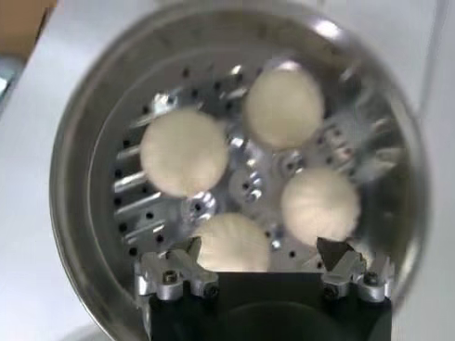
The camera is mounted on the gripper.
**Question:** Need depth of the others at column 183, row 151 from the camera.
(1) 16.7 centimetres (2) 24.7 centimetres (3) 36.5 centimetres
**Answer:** (2)

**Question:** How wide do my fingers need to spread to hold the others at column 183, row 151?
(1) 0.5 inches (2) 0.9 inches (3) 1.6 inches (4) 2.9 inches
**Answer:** (4)

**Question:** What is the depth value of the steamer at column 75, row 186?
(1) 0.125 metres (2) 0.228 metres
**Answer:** (2)

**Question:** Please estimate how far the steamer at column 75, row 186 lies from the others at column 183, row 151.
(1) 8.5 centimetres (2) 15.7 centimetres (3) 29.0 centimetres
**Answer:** (1)

